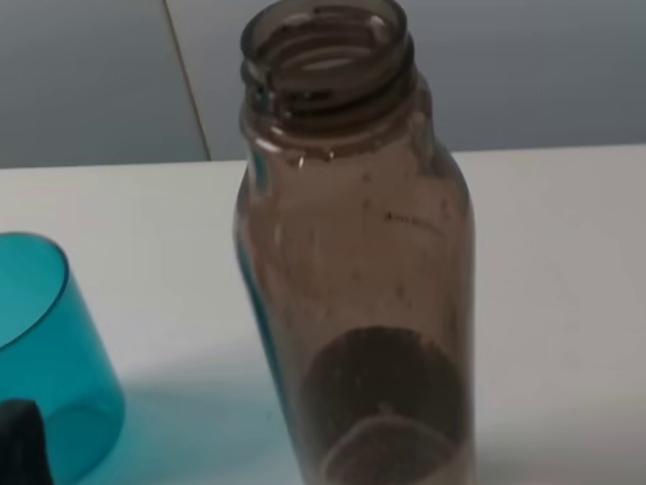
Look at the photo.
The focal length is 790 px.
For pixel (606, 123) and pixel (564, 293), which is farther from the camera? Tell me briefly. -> Between pixel (606, 123) and pixel (564, 293), the object deeper in the scene is pixel (606, 123).
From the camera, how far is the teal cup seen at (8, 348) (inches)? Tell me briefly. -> The teal cup seen at (8, 348) is at a depth of 10.9 inches.
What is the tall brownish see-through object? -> An open bottle
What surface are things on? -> A plain white surface
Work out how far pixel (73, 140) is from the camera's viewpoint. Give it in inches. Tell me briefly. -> The range from the camera to pixel (73, 140) is 26.5 inches.
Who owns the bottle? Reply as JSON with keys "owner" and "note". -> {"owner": null, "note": "The photo can't show who owns it."}
